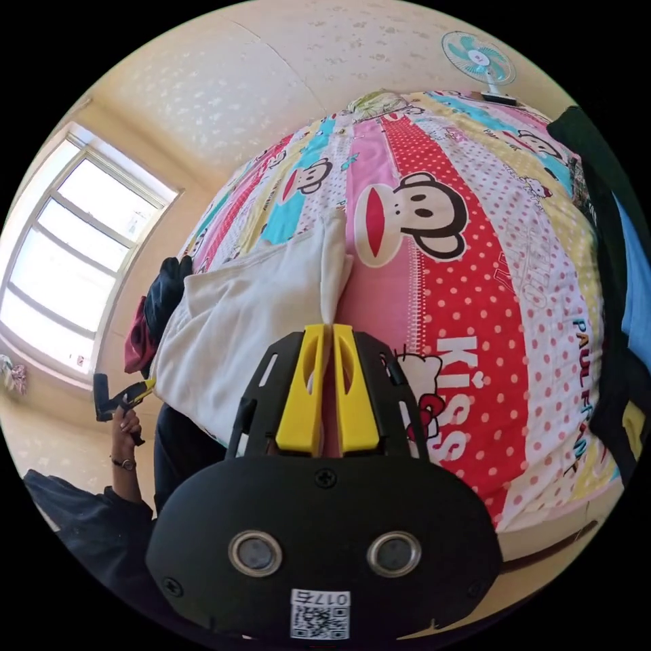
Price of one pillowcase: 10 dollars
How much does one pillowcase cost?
One pillowcase costs 10 dollars.
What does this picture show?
A black and yellow gripper is in front of a bed with a colourful cartoon-print cover and a pale piece of cloth on it, with a window on the left and a person's hand holding another tool.
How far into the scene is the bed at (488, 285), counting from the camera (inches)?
About 6.0 inches
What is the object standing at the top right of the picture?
An electric fan
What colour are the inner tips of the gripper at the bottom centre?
Yellow
